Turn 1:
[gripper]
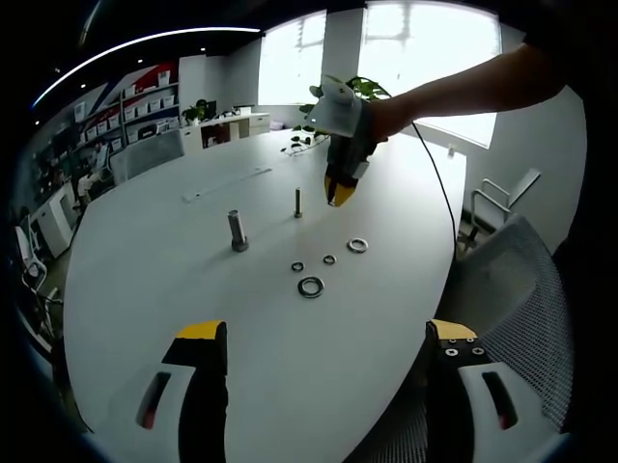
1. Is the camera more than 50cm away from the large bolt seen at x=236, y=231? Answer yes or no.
No
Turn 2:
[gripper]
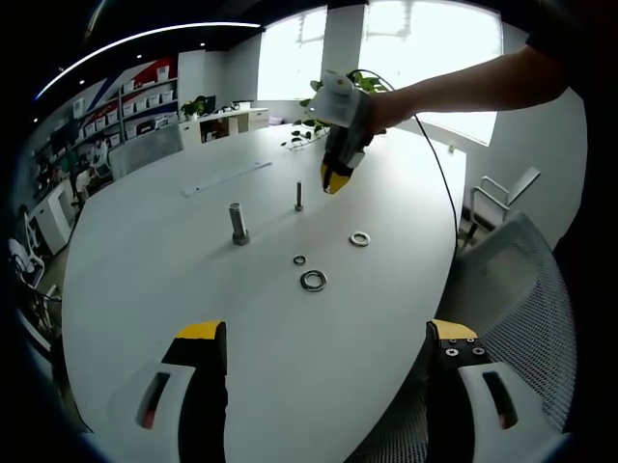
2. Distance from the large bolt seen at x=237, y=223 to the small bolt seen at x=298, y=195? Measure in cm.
Straight line: 13.6cm.
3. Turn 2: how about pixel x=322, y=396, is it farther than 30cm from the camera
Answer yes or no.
No
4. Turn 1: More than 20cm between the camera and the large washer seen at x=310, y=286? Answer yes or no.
Yes
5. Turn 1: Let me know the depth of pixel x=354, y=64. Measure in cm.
Its depth is about 190.1cm.
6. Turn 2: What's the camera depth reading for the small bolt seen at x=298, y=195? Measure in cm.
It's 38.3cm away.
